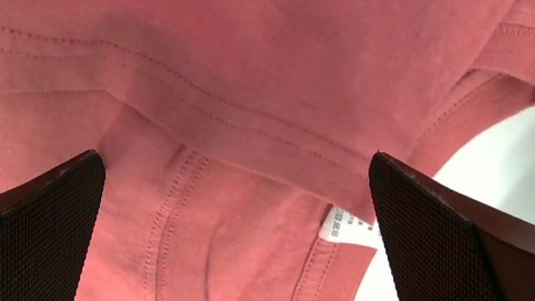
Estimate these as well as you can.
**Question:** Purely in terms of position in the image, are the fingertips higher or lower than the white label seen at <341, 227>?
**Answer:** Higher.

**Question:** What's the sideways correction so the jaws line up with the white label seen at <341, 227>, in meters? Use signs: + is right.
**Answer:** 0.044

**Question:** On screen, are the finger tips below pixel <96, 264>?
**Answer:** No.

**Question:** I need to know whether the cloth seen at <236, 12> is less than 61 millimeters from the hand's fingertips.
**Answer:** Yes.

